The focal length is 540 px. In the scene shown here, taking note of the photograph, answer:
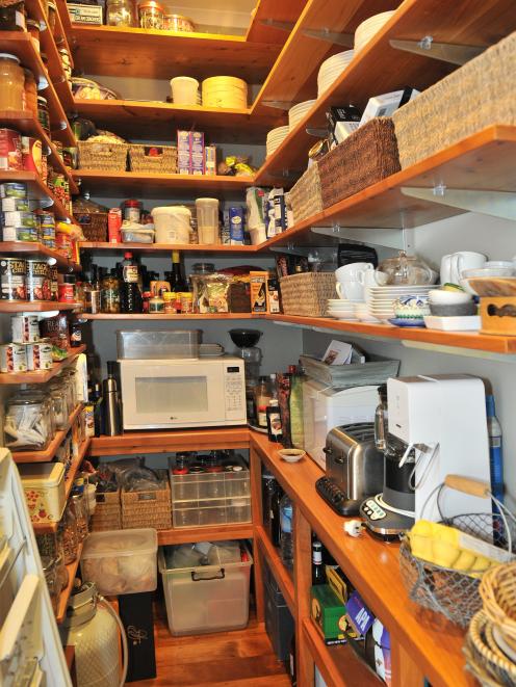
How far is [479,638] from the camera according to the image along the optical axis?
75 centimetres

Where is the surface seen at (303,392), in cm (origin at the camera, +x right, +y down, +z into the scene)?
(18, 20, 218)

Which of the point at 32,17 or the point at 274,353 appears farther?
the point at 274,353

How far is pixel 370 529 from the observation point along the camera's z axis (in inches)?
54.4

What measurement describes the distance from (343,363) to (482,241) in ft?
2.72

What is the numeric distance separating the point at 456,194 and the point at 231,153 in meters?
2.12

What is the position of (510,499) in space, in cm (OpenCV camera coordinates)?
(63, 39, 135)

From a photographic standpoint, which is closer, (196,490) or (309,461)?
(309,461)

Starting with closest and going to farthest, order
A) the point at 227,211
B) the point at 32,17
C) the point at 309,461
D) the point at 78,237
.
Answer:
the point at 32,17
the point at 309,461
the point at 78,237
the point at 227,211

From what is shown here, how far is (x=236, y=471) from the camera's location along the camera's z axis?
8.60 feet

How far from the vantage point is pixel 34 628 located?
1.11 metres

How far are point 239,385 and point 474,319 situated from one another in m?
1.71

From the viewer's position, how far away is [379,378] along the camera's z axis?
1.97 m

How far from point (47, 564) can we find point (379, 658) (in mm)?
1018

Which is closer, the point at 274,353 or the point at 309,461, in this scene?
the point at 309,461

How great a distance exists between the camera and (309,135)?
1974 millimetres

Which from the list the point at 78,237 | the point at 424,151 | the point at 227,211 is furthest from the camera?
the point at 227,211

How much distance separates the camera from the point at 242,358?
293cm

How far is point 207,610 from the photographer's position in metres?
2.47

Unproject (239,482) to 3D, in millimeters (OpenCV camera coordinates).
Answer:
(-89, 679, 2623)

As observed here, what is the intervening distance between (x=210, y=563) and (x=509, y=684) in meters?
2.04

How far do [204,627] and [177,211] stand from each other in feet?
6.50

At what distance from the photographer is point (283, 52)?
6.31ft
